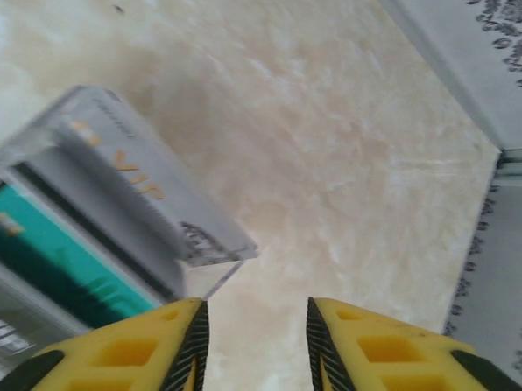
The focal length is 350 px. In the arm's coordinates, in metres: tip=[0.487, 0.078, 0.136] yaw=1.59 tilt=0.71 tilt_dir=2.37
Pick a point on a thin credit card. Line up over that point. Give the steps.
Thin credit card: pixel (103, 133)
Going straight down, the gripper lands at: (172, 265)
Gap right in the picture ≈ -0.032 m
Gap up in the picture ≈ 0.056 m
Picture right, in the arm's axes = (cos(yaw), sin(yaw)) = (cos(1.59), sin(1.59)) = (-0.019, 1.000)
Picture up, in the arm's axes = (-sin(yaw), cos(yaw)) = (-1.000, -0.019)
Move = gap right × picture right + gap up × picture up = -0.032 × (-0.019, 1.000) + 0.056 × (-1.000, -0.019) = (-0.055, -0.033) m
Target = tip + move = (0.487, 0.078) + (-0.055, -0.033) = (0.432, 0.045) m
Length of the move = √((-0.055)² + (-0.033)²) = 0.064 m
Lined up already (within 0.02 m)? 0.064 ≥ 0.02, so no
